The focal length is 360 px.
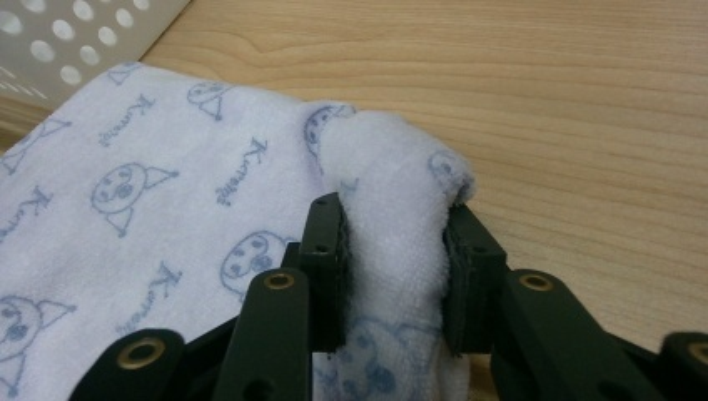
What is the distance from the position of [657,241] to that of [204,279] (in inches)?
4.92

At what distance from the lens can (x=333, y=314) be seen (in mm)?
73

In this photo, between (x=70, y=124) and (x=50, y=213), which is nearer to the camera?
(x=50, y=213)

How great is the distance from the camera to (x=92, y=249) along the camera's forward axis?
117 millimetres

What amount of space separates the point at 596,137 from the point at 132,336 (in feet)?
0.44

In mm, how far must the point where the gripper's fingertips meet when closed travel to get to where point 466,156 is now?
39

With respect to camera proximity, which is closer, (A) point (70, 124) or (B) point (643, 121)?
(B) point (643, 121)

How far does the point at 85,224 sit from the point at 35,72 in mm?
108

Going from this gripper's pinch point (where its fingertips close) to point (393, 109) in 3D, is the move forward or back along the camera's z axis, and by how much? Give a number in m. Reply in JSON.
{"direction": "forward", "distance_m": 0.032}

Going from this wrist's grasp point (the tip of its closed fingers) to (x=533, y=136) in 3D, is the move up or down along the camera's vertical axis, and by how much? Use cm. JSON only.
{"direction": "up", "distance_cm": 2.8}

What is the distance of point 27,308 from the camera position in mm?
113

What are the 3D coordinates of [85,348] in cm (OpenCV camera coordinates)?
(-6.8, 3.8, 9.2)

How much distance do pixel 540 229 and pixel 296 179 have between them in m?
0.07

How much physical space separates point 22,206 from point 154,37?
5.29 inches

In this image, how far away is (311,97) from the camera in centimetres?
16.1

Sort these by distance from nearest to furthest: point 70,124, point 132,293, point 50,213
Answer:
point 132,293 → point 50,213 → point 70,124

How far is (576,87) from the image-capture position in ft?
0.41

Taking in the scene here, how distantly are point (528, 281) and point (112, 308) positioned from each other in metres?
0.11

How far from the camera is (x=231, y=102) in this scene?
0.13m

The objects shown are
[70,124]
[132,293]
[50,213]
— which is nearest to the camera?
[132,293]

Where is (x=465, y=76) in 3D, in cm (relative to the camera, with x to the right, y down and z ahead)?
(4.4, -4.9, 14.3)

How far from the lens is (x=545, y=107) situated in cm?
12.6

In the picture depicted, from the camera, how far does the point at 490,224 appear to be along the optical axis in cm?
11.1

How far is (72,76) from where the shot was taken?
18.9cm

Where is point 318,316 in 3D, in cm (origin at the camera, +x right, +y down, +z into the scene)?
(-0.7, 2.4, 7.3)

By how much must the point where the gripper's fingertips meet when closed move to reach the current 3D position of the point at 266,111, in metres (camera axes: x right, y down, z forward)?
(-0.036, -0.035, 0.003)

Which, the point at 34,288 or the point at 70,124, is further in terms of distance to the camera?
the point at 70,124
